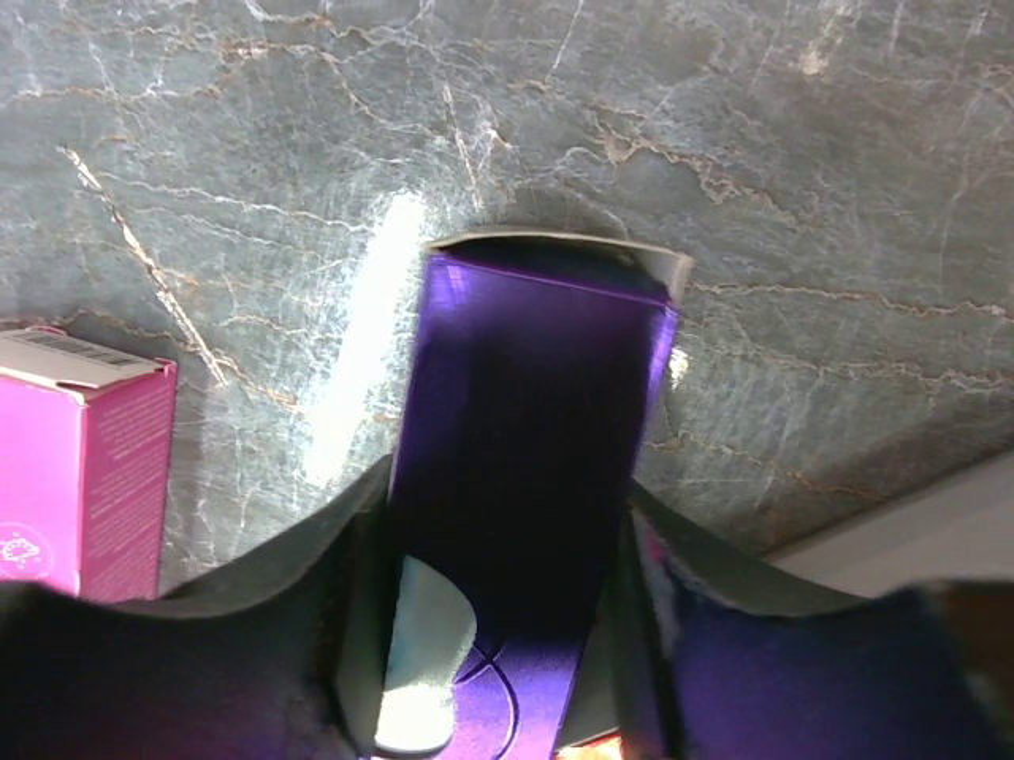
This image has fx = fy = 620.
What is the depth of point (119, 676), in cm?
4.2
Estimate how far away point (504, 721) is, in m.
0.12
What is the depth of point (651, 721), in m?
0.08
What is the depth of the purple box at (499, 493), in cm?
10.6
